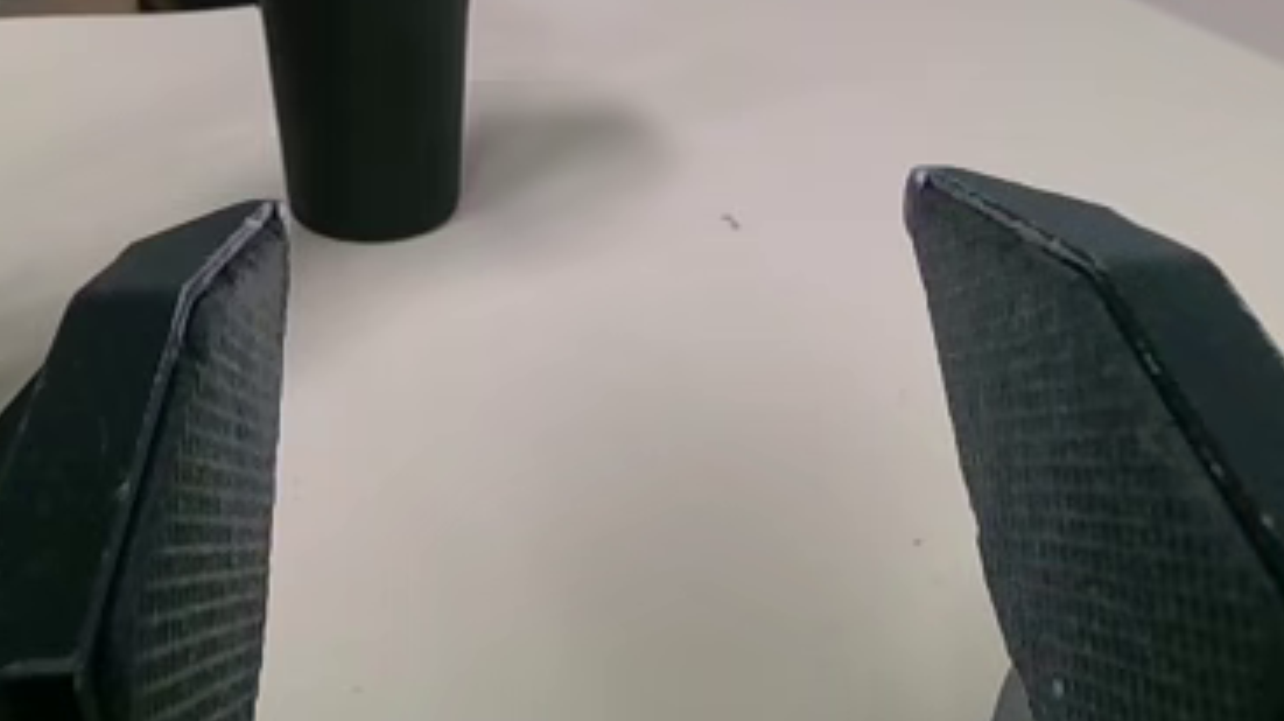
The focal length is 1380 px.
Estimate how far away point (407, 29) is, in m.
0.43
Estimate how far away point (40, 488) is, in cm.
6.6
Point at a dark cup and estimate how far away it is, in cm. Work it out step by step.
Location: (369, 43)
Edge pixels: (267, 47), (467, 47)
Apparent size = 467 - 267 = 200 px
True size ≈ 6.6 cm
Distance = focal length * true size / apparent size = 1380 * 6.6 / 200 = 45.5 cm
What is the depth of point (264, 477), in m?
0.09
